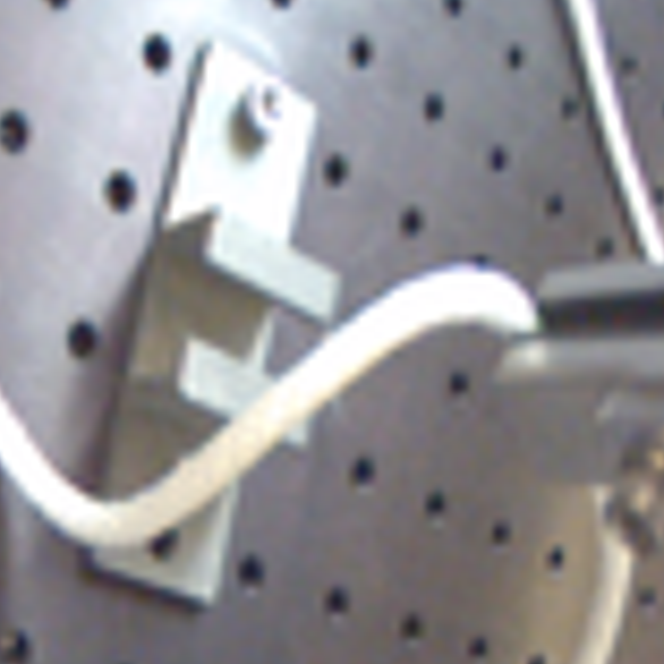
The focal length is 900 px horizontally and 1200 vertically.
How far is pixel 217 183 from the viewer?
0.632ft

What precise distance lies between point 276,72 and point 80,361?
0.225ft

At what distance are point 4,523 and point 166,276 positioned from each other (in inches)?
1.98

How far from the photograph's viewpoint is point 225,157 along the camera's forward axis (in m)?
0.194

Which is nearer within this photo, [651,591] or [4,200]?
[4,200]

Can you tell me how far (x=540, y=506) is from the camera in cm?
25.3

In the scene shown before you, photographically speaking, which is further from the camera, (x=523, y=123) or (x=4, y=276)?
(x=523, y=123)

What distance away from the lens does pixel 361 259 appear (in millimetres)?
218

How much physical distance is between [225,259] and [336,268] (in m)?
0.053

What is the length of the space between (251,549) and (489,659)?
81 mm

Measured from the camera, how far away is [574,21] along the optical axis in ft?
0.859

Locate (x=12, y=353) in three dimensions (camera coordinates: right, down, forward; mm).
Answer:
(-63, 3, 170)

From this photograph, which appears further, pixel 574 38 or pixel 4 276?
pixel 574 38

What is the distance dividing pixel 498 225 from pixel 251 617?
0.106 m

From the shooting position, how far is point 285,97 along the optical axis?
7.77 inches

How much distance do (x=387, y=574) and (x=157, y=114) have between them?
3.98 inches

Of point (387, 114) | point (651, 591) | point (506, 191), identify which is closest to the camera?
point (387, 114)

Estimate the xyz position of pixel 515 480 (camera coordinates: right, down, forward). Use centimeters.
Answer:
(5.1, 3.1, 24.7)

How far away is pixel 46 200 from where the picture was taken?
17.4 cm

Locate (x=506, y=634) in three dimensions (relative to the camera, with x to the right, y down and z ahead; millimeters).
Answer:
(49, 64, 245)

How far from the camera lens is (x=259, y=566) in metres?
0.203

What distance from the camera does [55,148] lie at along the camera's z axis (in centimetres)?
17.5

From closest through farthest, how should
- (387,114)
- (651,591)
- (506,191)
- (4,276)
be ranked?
(4,276) → (387,114) → (506,191) → (651,591)
